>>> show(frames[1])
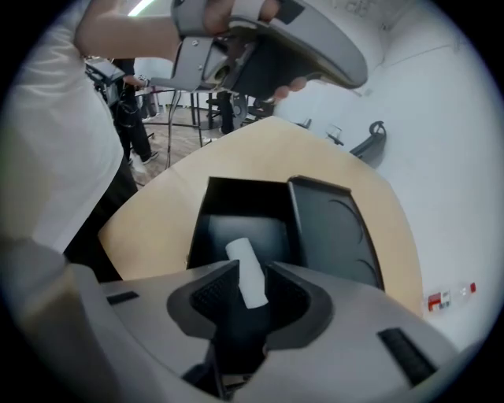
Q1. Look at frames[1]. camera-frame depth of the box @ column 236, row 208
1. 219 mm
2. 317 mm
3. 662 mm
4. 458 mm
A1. 1. 219 mm

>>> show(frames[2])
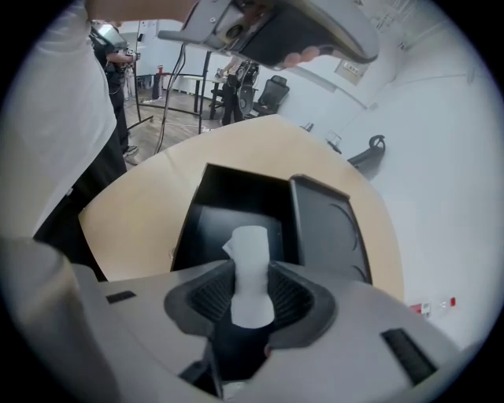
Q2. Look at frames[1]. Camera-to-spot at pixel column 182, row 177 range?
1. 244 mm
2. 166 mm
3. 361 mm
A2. 1. 244 mm

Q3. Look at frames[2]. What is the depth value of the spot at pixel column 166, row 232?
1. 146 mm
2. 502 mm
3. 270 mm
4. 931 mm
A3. 1. 146 mm

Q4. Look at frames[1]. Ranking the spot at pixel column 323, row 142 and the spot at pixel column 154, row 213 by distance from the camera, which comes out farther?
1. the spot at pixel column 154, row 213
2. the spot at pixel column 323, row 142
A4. 2. the spot at pixel column 323, row 142

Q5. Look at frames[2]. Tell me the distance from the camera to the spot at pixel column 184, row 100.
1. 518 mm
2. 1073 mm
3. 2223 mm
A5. 3. 2223 mm

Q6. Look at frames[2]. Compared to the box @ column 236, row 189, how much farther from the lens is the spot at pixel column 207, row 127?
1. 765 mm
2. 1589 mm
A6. 2. 1589 mm

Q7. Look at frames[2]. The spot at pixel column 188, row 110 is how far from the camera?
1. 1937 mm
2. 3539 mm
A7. 1. 1937 mm

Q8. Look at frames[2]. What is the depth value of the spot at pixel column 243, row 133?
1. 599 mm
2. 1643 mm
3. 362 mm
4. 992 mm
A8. 3. 362 mm

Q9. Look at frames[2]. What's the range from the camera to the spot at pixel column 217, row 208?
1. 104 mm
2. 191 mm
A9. 2. 191 mm

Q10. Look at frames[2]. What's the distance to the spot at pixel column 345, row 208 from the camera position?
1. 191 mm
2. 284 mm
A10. 1. 191 mm

